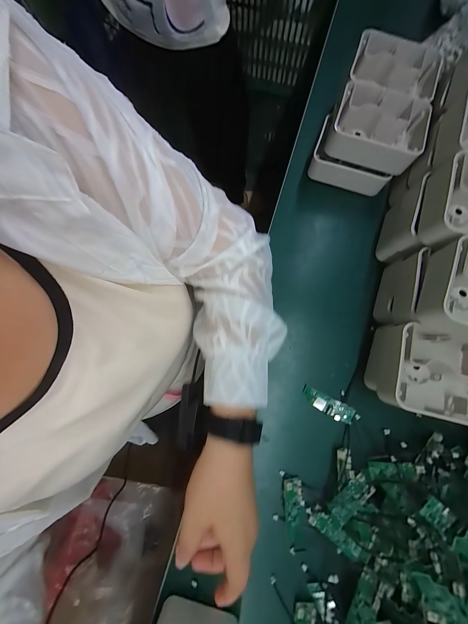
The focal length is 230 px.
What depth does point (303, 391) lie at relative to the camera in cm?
33.3

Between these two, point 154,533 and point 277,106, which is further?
point 277,106

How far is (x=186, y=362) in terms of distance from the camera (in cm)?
38.7

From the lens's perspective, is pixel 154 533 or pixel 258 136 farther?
pixel 258 136

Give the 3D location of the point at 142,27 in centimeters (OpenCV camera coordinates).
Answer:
(-20.2, -63.3, 51.2)

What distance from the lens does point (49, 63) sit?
0.119 meters

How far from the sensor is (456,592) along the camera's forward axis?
0.736ft

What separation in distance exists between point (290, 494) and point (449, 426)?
0.234 metres

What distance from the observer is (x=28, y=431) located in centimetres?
18.7

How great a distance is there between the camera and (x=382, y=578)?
0.865ft

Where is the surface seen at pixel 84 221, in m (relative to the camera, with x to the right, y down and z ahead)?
(-0.086, -0.052, 0.132)

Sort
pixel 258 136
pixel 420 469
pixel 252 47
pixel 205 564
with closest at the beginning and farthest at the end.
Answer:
pixel 205 564 → pixel 420 469 → pixel 252 47 → pixel 258 136

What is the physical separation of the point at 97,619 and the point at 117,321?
2.148ft

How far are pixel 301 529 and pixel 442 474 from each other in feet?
0.627

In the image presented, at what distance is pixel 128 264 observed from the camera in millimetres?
177

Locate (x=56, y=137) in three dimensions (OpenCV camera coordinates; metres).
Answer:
(-0.096, -0.094, 0.124)

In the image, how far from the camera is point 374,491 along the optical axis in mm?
286

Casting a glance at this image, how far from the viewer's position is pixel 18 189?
113mm

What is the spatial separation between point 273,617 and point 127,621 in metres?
0.381

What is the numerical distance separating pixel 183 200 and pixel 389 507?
411 mm

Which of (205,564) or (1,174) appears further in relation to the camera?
(205,564)

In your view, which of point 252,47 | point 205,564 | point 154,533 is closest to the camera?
point 205,564

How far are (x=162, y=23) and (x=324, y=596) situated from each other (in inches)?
40.30
